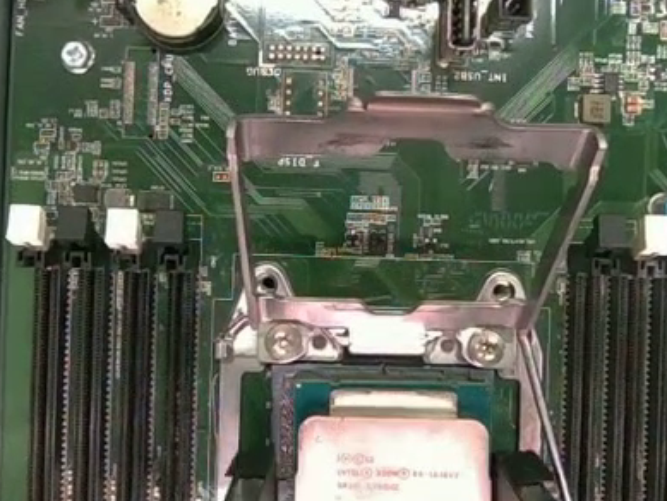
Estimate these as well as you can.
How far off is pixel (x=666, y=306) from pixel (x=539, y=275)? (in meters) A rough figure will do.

I get 0.03 m.

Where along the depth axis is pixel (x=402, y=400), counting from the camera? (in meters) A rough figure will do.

It's 0.16 m away.

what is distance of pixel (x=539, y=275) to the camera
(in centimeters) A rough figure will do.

Approximately 16 cm.

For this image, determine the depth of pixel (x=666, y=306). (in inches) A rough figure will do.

Roughly 6 in from the viewpoint.

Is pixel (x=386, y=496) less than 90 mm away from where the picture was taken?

No

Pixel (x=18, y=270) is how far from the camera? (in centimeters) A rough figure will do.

It's about 16 cm away.

